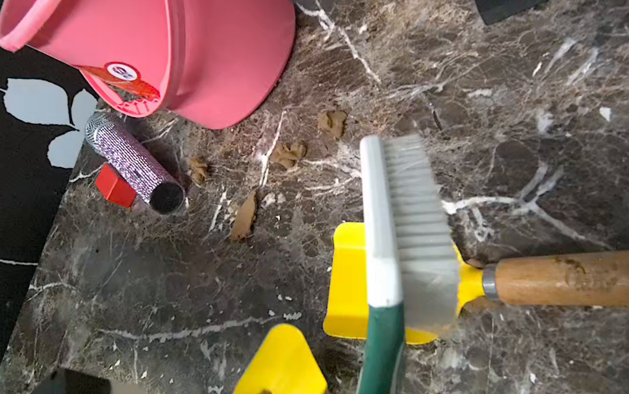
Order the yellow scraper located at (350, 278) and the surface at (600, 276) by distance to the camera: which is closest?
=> surface at (600, 276)
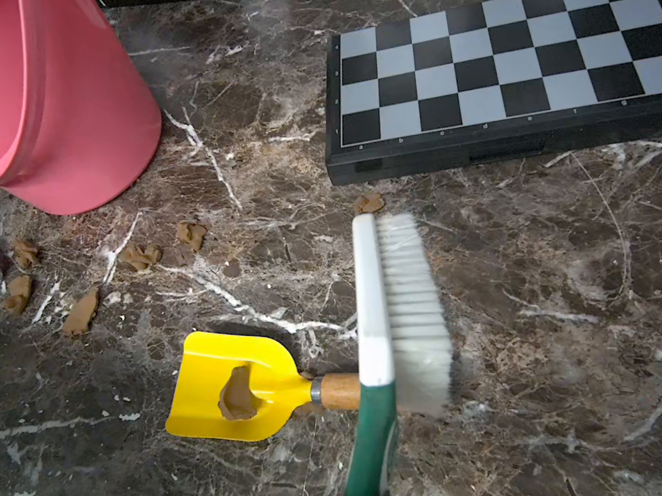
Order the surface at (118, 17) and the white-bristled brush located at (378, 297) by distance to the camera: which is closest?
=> white-bristled brush located at (378, 297)
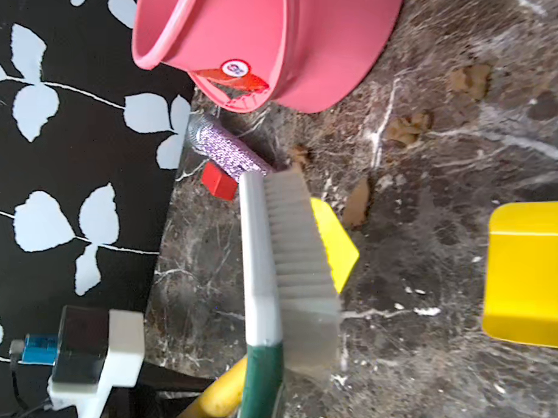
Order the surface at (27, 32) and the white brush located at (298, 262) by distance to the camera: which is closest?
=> white brush located at (298, 262)
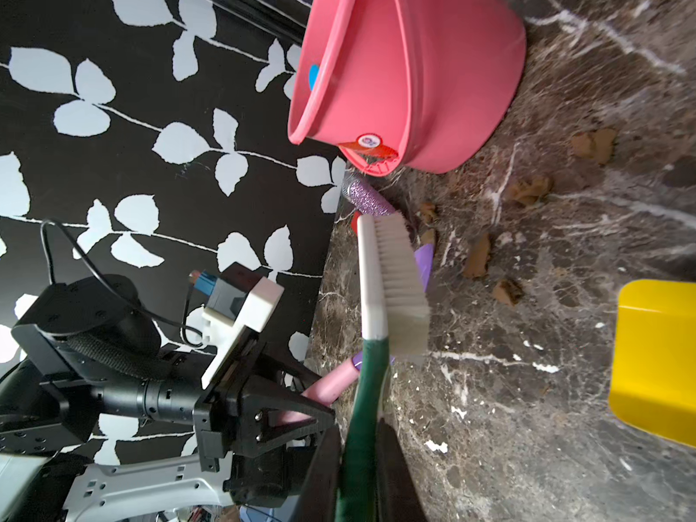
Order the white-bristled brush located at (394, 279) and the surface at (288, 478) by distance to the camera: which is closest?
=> white-bristled brush located at (394, 279)
